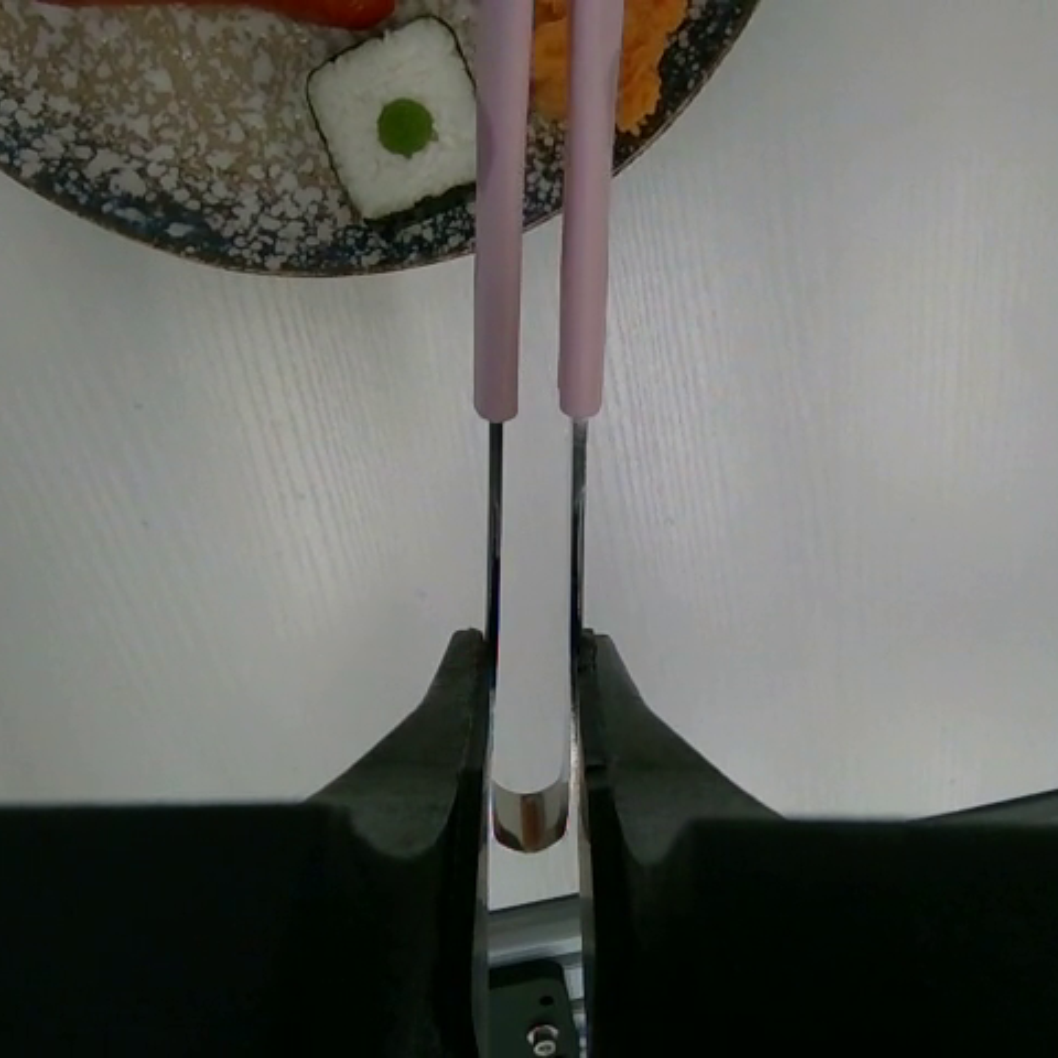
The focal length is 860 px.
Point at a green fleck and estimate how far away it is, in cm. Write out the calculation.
Location: (404, 126)
Endpoints: (384, 106), (425, 147)
Apparent span = √((425 − 384)² + (147 − 106)²) = 58 px
Actual span ≈ 1.4 cm
Depth = focal length × actual span / apparent span = 860 × 1.4 / 58 = 20.8 cm
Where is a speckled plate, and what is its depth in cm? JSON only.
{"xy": [159, 122], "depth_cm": 23.1}
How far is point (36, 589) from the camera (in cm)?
28.9
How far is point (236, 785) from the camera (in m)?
0.329
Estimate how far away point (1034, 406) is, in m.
0.303
